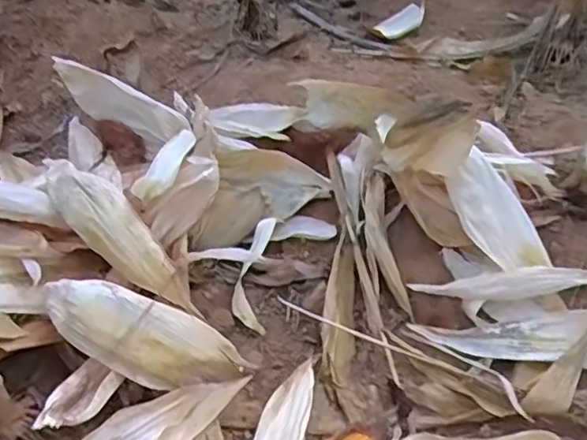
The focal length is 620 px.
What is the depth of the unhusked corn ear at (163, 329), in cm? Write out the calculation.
Edge pixels: (45, 290), (243, 375)
Physical size ≈ 22.3 cm
Apparent size = √((243 - 45)² + (375 - 290)²) = 215 px
Distance from the camera = focal length · physical size / apparent size = 620 · 22.3 / 215 = 64.3 cm
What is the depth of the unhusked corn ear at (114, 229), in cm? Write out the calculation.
Edge pixels: (48, 158), (198, 316)
Physical size ≈ 24.5 cm
Apparent size = √((198 - 48)² + (316 - 158)²) = 218 px
Distance from the camera = focal length · physical size / apparent size = 620 · 24.5 / 218 = 69.7 cm
